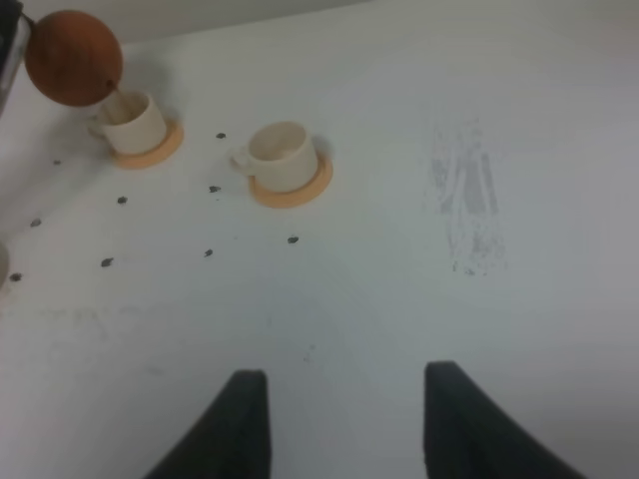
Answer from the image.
Teleop here, how wide is the white teacup at pixel (281, 157) so I can set the jaws, in mm? Roughly is fine. Leave out the unit.
56
what is distance between the orange coaster at pixel (294, 199) and the white teacup at pixel (281, 157)
Give it in mm. Roughly is fine. Leave out the unit.
44
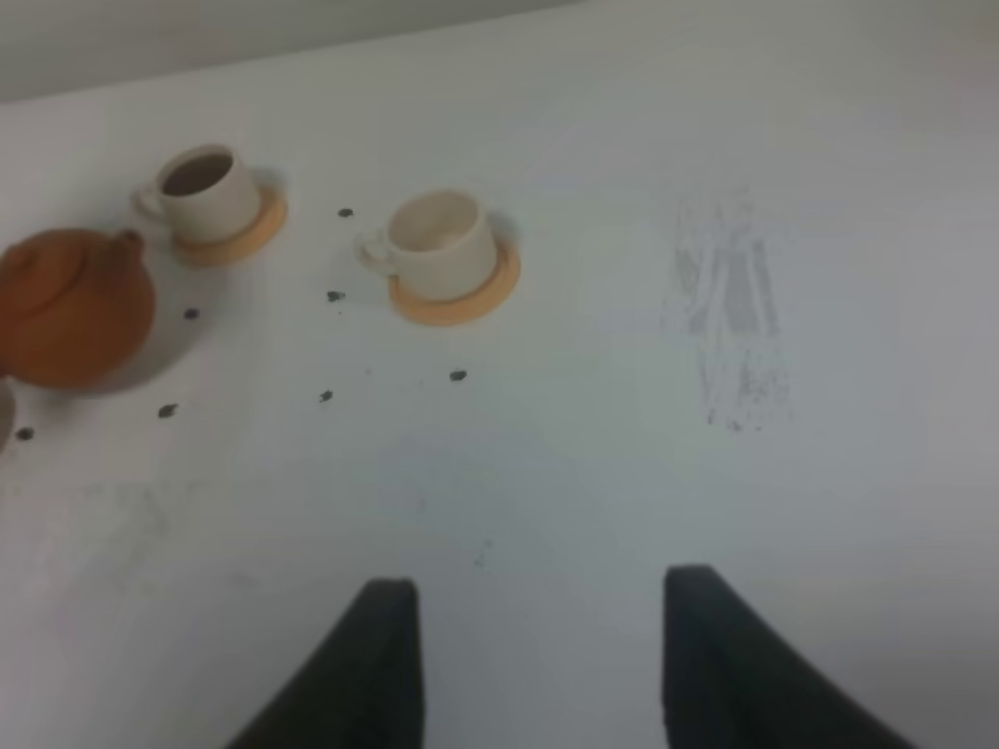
what is distance between the white teacup at pixel (439, 245) and the brown teapot at pixel (78, 297)
Give it in mm. Roughly is fine. Leave out the unit.
184
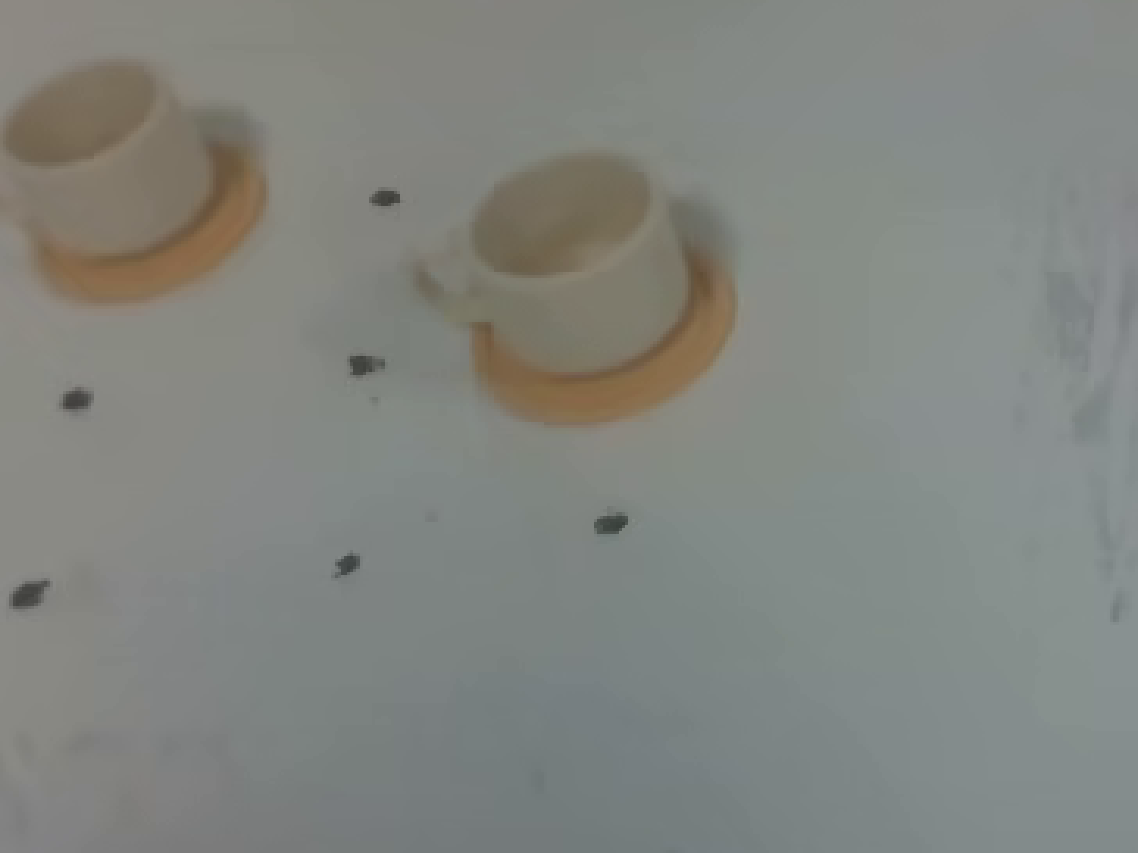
what is distance between the orange coaster at pixel (101, 279) and the white teacup at pixel (573, 264)
Give it in mm. Roughly is fine. Leave out the unit.
156
